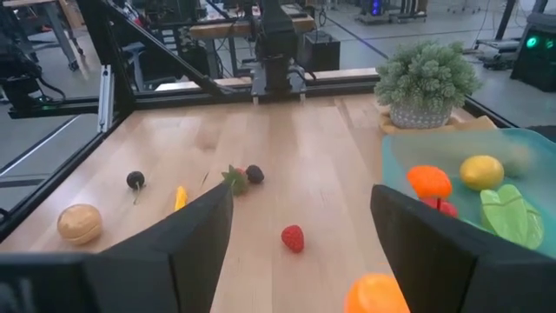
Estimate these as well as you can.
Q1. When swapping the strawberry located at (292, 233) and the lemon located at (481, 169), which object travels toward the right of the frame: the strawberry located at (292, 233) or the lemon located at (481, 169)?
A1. the strawberry

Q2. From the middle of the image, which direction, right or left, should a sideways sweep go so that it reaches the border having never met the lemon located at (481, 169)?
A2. left

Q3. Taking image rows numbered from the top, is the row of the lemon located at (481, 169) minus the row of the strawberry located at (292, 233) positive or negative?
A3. negative

